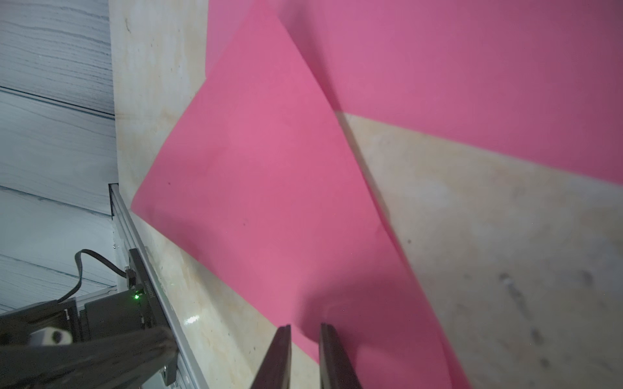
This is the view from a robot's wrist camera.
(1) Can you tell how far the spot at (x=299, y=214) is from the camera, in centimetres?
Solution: 9.1 cm
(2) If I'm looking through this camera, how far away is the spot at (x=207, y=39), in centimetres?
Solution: 13.5 cm
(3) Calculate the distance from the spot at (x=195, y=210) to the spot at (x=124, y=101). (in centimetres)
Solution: 26.6 cm
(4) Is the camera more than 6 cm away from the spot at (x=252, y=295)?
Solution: yes
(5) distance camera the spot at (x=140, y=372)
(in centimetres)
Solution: 10.8 cm
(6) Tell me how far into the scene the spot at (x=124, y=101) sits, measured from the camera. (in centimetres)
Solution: 30.1 cm
